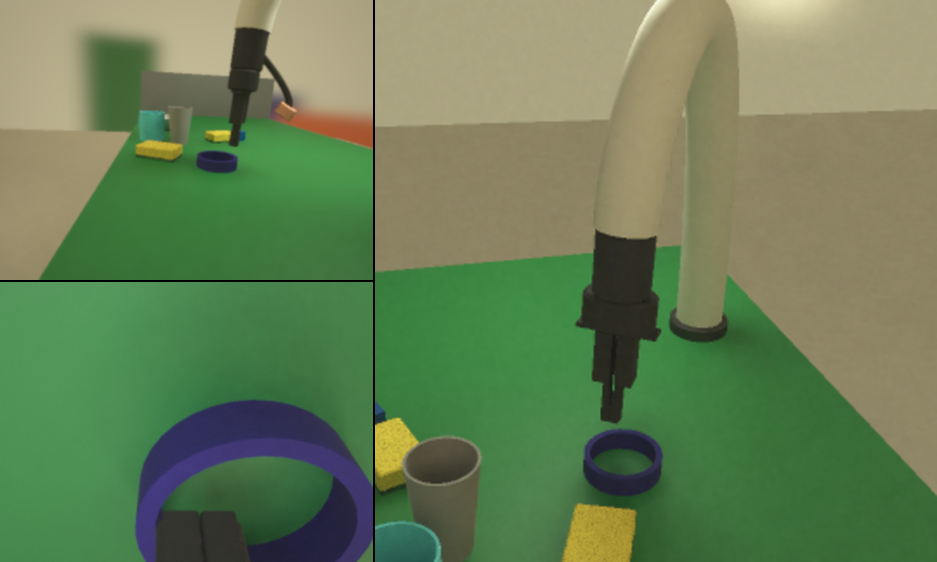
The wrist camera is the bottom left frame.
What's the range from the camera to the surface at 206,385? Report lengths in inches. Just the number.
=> 5
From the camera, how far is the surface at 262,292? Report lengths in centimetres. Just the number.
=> 12
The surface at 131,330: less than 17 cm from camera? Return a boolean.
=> True
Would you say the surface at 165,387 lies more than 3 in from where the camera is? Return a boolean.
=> True
